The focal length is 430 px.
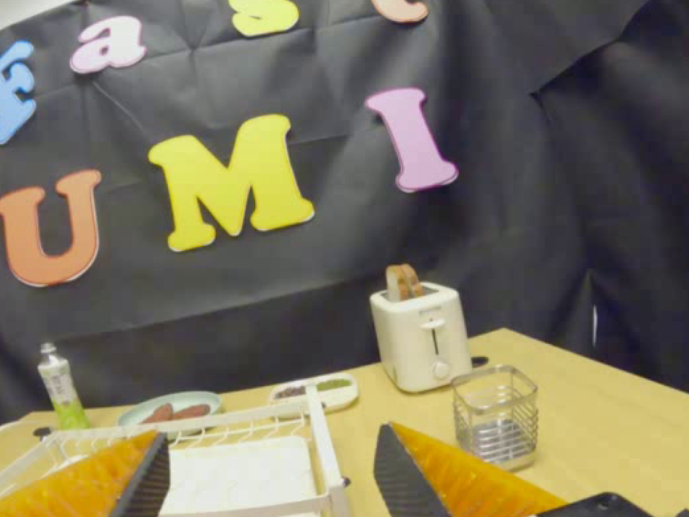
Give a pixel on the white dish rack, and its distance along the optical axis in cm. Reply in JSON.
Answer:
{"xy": [259, 483], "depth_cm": 41.1}

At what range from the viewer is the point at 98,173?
0.894m

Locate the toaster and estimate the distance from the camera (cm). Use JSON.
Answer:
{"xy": [421, 337], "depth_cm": 64.1}

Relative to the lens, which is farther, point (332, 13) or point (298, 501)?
point (332, 13)

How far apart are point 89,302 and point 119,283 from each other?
9.7 cm

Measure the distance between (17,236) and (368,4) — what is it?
1205 millimetres

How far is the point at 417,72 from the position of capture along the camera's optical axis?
101.7cm

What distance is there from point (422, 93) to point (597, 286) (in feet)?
2.401

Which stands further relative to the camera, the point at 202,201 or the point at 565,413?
the point at 202,201

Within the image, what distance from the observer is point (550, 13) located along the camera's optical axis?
0.784 meters

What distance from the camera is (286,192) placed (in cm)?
96.8

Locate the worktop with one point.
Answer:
(643,443)

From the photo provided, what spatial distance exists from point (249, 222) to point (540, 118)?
848mm

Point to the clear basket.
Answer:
[495,419]

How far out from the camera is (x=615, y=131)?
77.3cm

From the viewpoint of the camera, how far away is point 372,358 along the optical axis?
97.4 cm

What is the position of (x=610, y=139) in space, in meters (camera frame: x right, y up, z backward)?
(0.628, 0.310, -0.801)

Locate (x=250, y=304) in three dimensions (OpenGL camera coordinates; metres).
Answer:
(-0.209, -0.120, -0.939)

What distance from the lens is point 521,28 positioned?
0.931m

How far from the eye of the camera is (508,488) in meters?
0.095
